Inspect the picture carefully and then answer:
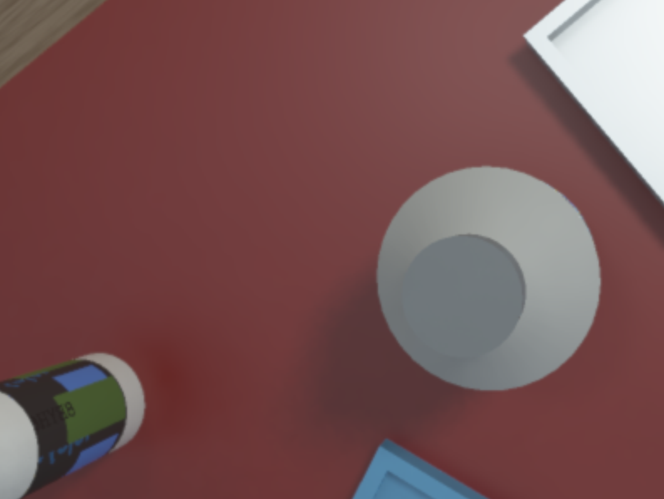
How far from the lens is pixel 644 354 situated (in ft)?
1.04

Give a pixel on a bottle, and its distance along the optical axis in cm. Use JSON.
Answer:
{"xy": [482, 280], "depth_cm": 18.2}

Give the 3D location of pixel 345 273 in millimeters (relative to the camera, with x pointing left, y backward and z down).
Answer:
(-7, -359, 11)

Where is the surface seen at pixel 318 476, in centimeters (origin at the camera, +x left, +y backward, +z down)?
(0.6, -36.9, 10.8)

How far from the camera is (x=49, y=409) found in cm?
33.6

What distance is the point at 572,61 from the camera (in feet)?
1.04

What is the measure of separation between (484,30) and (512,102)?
3.5 cm

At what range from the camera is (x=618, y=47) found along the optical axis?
310 mm

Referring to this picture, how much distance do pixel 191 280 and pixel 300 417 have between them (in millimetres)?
86

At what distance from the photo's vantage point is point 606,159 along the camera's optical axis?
0.32 m

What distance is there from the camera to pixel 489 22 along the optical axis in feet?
1.08

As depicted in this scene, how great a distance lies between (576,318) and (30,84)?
1.045ft

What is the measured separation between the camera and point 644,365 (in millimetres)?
317

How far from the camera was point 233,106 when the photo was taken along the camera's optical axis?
1.221 feet
